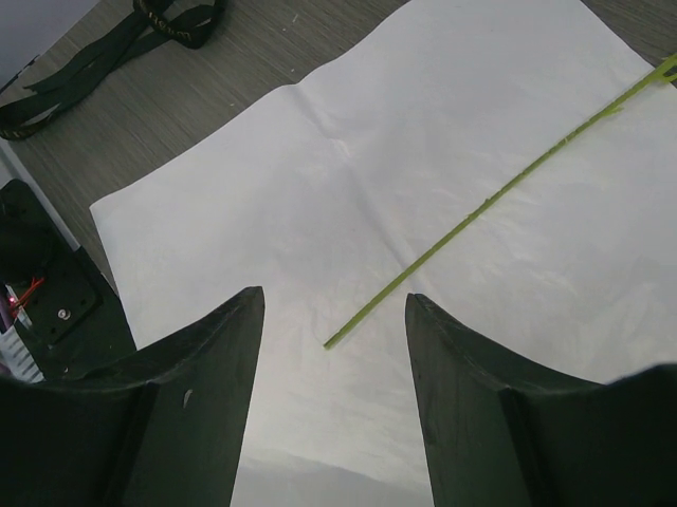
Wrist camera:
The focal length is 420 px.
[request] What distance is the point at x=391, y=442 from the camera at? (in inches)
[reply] 12.5 in
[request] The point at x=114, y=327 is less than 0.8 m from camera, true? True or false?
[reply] true
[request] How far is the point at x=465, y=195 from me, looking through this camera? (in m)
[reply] 0.355 m
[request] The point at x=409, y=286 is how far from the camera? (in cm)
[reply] 34.5 cm
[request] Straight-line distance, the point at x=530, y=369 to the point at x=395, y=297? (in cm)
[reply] 26.5 cm
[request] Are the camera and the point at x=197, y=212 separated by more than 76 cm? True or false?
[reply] false
